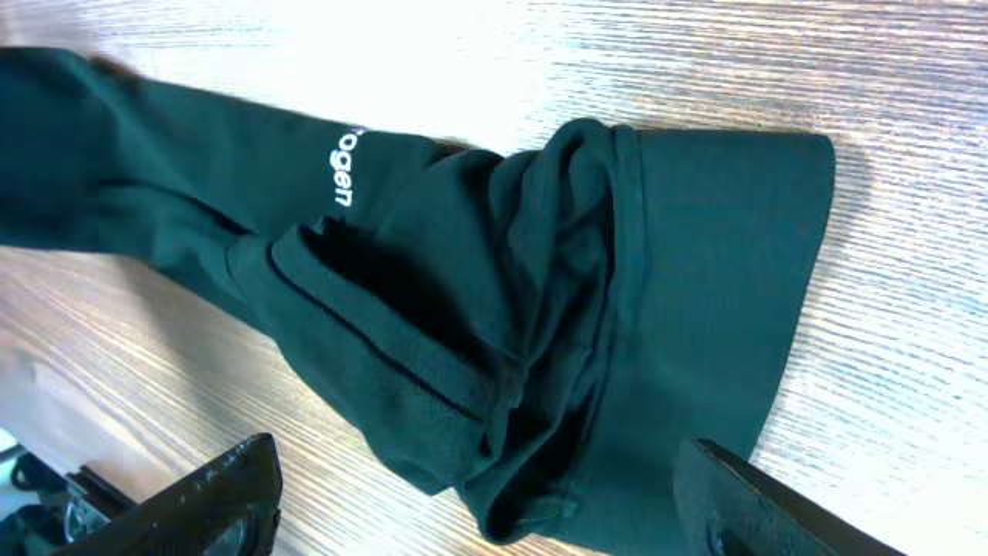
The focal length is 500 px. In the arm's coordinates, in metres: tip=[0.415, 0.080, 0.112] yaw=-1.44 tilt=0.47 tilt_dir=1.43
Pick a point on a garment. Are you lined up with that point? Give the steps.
Garment: pixel (530, 306)
Where the gripper would land: (614, 295)
Offset right in the picture: about -0.024 m
Offset up in the picture: about -0.001 m
Picture right, in the arm's axes = (cos(yaw), sin(yaw)) = (cos(-1.44), sin(-1.44)) = (0.130, -0.991)
Picture up, in the arm's axes = (-sin(yaw), cos(yaw)) = (0.991, 0.130)
Move = offset right * picture right + offset up * picture up = -0.024 * (0.130, -0.991) + (-0.001) * (0.991, 0.130) = (-0.004, 0.024) m
New position = tip + move = (0.415, 0.080) + (-0.004, 0.024) = (0.411, 0.104) m
Length of the move = sqrt((-0.004)^2 + 0.024^2) = 0.024 m
Lined up (within 0.02 m)? 0.024 >= 0.02, so no
